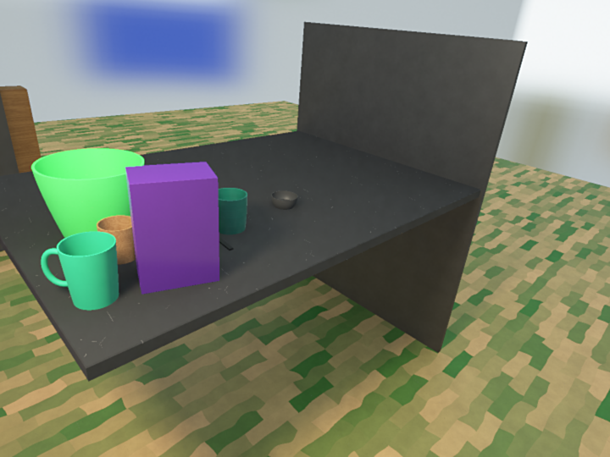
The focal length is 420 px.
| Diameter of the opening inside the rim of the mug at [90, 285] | 8.6 cm |
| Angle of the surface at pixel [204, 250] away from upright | 0 degrees |
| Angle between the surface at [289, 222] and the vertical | 90 degrees |
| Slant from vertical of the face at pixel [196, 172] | 90 degrees |
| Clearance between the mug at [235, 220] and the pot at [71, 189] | 15.7 cm |
